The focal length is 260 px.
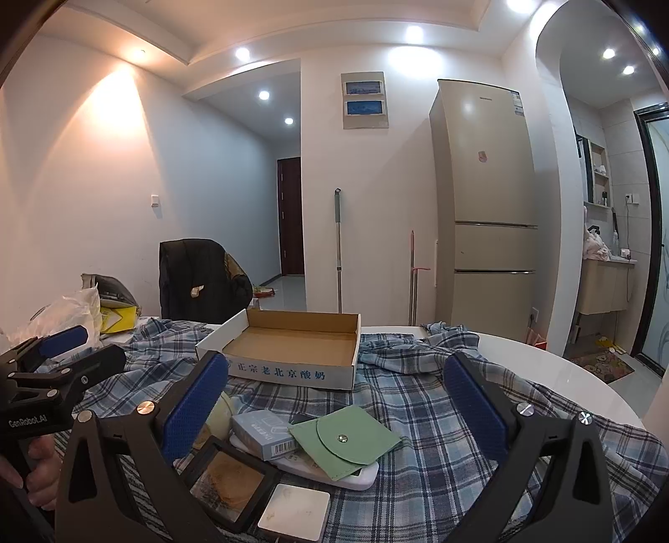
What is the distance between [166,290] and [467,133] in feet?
6.490

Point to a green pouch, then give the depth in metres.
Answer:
(347, 439), 0.204 metres

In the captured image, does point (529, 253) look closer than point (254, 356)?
No

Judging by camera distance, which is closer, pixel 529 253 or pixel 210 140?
pixel 529 253

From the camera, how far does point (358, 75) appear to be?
1484 millimetres

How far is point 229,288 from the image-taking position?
1523mm

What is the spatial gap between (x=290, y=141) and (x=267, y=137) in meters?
0.520

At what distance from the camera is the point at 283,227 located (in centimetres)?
454.0

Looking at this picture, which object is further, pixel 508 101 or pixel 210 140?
pixel 210 140

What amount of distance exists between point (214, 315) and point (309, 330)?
1.198 meters

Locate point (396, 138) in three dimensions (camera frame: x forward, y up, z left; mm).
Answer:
(1558, 982, -439)

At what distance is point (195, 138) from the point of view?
2129mm

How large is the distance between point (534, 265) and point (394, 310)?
1.010 meters

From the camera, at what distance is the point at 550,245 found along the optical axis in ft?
3.928

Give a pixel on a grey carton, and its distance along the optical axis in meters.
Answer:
(264, 432), 0.195 meters

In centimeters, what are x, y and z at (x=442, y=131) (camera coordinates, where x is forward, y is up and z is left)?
(118.8, 83.4, -61.5)

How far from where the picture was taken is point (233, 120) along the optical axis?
2.780 metres

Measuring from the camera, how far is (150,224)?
171.2cm

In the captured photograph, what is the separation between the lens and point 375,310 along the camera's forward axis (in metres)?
1.820
